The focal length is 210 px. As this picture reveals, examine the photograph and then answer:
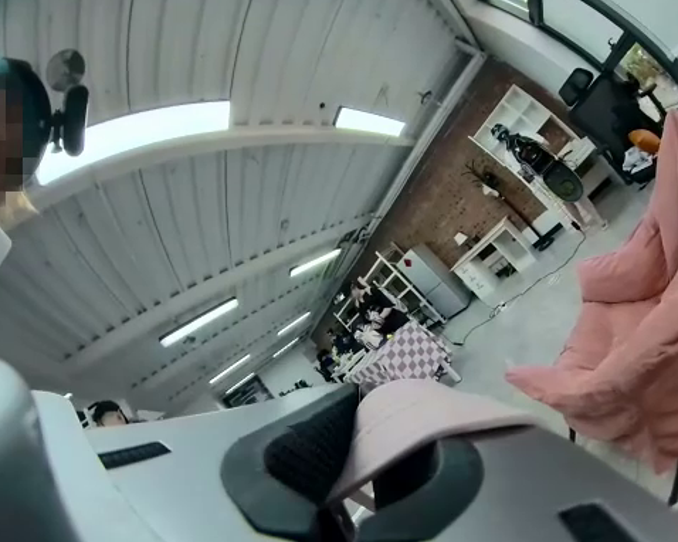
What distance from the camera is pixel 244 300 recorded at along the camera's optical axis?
4.51 metres

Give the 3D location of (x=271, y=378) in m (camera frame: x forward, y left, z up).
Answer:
(6.135, 2.124, -3.271)

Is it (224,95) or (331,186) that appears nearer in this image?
(224,95)

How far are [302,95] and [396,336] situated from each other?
9.002ft

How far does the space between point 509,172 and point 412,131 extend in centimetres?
204.6

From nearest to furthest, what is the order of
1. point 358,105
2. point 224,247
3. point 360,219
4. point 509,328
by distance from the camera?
1. point 509,328
2. point 358,105
3. point 224,247
4. point 360,219

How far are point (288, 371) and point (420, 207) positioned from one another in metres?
5.97

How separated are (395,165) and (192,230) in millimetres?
4074

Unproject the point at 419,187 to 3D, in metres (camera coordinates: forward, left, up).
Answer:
(4.419, -1.745, 1.858)

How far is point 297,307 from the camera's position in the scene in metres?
6.96

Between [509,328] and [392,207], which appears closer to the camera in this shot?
[509,328]

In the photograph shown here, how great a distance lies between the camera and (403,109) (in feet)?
10.22

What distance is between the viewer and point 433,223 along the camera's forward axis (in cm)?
451.7

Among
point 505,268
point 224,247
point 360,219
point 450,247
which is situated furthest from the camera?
point 360,219

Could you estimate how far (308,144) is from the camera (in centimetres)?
261.2

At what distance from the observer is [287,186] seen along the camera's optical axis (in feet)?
9.82

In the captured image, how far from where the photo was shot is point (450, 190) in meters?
3.94

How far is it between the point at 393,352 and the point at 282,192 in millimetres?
2583

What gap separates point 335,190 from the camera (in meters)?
3.85

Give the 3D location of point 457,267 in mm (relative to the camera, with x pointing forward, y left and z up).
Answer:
(3889, -2334, 85)

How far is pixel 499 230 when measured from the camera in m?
3.05

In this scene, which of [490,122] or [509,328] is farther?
[490,122]

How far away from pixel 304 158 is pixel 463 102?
10.382ft
